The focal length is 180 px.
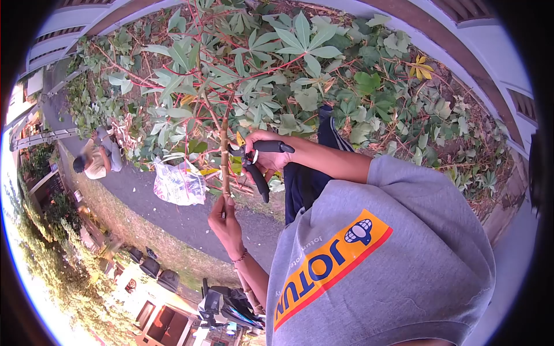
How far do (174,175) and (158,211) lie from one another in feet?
3.212

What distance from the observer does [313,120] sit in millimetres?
1186

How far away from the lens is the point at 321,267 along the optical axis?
207 millimetres

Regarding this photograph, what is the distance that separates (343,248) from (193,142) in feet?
2.337

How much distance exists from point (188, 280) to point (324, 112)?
14.301 feet

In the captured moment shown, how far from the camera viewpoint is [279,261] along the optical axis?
325 mm

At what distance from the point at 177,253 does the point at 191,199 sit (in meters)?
1.847

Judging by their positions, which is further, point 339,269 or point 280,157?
point 280,157

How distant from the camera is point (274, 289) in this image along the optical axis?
0.940 ft

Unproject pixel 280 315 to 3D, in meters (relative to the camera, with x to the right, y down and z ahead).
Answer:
(0.012, 0.212, 0.202)

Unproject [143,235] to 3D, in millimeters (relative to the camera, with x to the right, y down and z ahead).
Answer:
(-2618, 1252, 2746)

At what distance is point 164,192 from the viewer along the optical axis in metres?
1.507

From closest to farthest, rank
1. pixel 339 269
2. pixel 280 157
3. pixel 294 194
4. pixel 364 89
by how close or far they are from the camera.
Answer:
1. pixel 339 269
2. pixel 280 157
3. pixel 294 194
4. pixel 364 89

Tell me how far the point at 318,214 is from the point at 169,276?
3.970 m

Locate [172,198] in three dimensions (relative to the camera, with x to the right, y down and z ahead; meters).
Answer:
(-0.965, 0.230, 1.503)

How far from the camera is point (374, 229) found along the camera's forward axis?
0.650 feet

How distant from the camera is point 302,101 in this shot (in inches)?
43.34

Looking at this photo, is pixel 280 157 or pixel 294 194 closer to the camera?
pixel 280 157

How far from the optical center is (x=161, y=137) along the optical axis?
1.822 feet

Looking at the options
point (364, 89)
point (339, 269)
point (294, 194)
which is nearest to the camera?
point (339, 269)

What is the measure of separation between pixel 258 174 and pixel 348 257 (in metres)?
0.258

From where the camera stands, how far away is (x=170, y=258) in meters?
2.872
